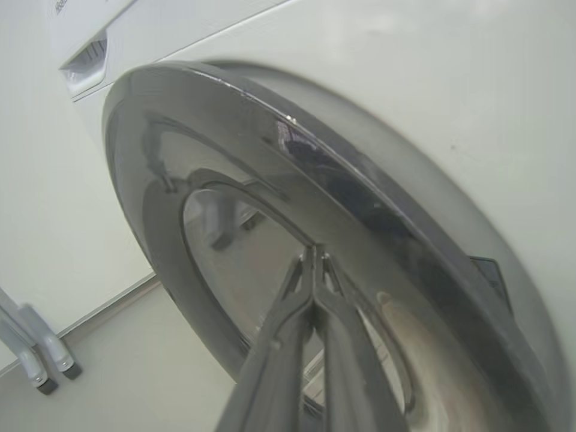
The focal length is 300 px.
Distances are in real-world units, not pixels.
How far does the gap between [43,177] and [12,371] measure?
0.635 metres

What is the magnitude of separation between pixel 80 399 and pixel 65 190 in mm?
604

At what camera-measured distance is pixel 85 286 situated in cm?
106.2

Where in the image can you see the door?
(352, 198)

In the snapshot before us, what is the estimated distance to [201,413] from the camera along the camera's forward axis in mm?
705

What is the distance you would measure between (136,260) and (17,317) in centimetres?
36.6

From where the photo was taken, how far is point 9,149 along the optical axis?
85.8 cm

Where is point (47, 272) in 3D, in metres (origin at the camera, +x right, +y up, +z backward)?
(-0.761, -0.180, -0.987)

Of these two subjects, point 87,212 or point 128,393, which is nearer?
point 128,393

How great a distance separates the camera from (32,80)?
85.0cm

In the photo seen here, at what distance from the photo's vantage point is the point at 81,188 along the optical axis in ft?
3.236

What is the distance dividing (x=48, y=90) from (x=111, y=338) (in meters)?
0.777

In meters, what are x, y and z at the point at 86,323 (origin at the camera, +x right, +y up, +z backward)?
(-0.722, -0.387, -1.114)

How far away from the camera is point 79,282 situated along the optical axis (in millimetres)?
1049

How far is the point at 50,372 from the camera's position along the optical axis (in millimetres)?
943

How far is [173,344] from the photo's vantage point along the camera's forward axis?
918mm

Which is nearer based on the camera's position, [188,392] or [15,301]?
[188,392]
